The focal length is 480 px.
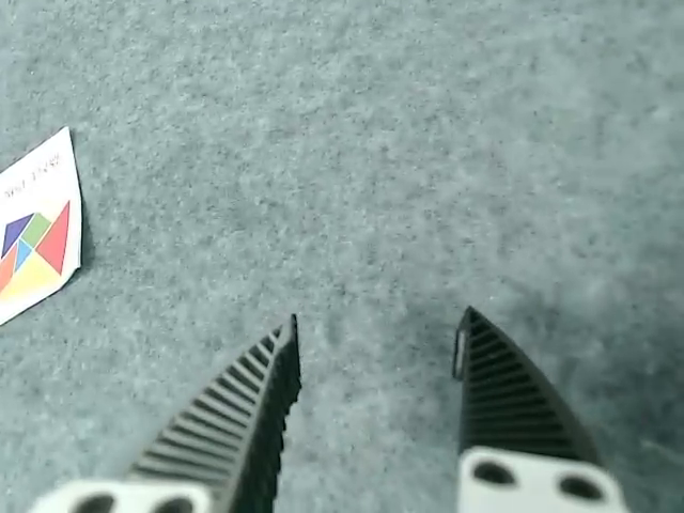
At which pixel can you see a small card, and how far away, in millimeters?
(37,241), 252 millimeters

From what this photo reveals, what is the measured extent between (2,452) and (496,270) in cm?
22.6

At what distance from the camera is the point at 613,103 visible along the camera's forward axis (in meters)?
0.169

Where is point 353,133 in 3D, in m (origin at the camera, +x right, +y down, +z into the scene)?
(0.006, -0.053, 0.205)

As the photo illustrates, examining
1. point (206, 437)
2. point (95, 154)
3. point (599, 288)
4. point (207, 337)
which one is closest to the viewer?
point (206, 437)

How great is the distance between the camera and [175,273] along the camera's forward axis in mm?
216

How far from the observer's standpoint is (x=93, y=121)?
273 millimetres

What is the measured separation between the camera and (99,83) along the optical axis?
0.928ft

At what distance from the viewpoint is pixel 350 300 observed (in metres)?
0.180

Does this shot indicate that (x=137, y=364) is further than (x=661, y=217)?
Yes

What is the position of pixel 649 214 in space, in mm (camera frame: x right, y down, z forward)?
(98, -14, 153)

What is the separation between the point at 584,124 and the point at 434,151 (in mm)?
52

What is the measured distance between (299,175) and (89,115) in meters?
0.149

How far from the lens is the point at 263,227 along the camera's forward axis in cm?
20.6

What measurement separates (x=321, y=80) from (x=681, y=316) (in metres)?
0.167

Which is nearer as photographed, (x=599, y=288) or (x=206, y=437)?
(x=206, y=437)

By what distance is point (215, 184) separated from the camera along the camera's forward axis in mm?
225

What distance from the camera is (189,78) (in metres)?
0.256
